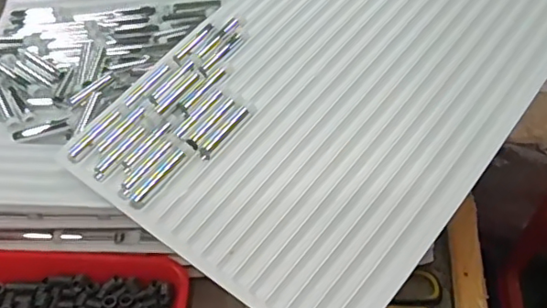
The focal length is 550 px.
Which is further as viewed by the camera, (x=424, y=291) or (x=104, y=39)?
(x=104, y=39)

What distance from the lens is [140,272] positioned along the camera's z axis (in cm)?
55.3

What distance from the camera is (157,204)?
474 millimetres

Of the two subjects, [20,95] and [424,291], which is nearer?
[424,291]

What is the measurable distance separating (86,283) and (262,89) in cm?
24.5

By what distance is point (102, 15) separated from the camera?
681mm

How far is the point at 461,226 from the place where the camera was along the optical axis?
0.517 meters

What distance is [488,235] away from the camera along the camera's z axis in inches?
41.58

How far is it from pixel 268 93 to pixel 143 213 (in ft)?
0.489

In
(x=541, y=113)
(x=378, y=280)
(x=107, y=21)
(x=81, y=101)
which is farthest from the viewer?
(x=541, y=113)

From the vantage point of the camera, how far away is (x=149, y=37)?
2.053ft

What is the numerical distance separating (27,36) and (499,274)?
922 millimetres

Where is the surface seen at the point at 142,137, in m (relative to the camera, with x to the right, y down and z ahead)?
(-0.114, -0.015, 0.518)

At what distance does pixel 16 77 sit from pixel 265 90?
28.7 centimetres

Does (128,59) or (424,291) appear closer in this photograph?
(424,291)

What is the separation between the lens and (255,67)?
0.538 metres

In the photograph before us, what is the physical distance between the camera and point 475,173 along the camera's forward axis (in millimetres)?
441

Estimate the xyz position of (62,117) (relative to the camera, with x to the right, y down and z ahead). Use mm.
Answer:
(-203, -36, 582)

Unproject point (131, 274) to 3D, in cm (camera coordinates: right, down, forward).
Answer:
(-13.1, 11.4, 55.4)

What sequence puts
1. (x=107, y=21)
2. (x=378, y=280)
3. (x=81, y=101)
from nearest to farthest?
(x=378, y=280)
(x=81, y=101)
(x=107, y=21)

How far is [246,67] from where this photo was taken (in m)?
0.537

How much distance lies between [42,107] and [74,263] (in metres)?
0.160

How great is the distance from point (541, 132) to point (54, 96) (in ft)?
2.298
